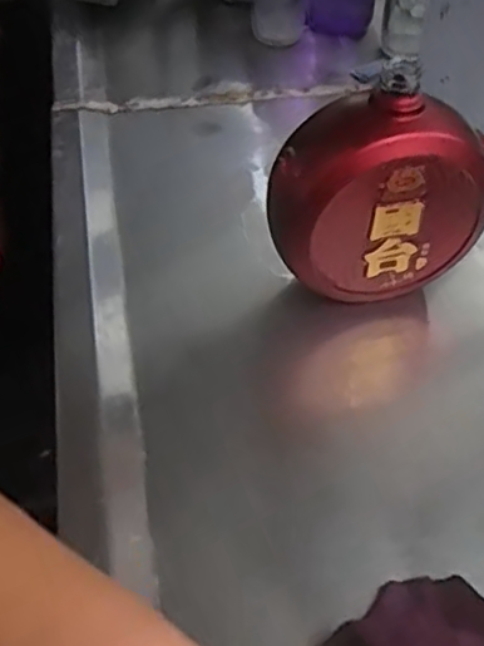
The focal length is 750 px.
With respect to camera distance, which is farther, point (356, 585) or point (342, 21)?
point (342, 21)

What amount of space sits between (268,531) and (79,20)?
56.7cm

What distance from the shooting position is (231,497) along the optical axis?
40.9 cm

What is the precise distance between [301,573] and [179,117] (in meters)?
0.40

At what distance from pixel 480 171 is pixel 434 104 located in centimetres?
5.3

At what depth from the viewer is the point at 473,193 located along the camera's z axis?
43.1 centimetres

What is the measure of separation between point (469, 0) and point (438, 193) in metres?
0.21

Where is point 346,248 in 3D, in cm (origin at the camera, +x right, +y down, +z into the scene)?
(6.3, -4.5, 44.4)

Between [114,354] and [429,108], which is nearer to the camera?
[429,108]

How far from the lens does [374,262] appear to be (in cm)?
45.8

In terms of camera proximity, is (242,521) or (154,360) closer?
(242,521)

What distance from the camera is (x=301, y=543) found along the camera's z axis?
0.39 m

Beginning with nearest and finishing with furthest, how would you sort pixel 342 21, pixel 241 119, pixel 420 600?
pixel 420 600 < pixel 241 119 < pixel 342 21

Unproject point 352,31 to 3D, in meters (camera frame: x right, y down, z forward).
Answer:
(0.117, -0.309, 0.758)

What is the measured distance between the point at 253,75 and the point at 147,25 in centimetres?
13.4

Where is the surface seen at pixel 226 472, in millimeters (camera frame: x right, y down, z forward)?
(-8, 80, 421)

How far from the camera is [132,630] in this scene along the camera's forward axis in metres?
0.25

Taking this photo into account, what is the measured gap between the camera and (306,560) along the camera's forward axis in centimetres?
37.9

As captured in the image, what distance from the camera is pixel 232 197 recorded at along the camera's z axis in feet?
1.88

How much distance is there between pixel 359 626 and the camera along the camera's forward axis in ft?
1.12

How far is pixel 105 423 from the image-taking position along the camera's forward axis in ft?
1.42

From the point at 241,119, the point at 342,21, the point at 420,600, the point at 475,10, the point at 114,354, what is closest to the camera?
the point at 420,600

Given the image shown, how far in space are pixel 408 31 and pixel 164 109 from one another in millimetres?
283
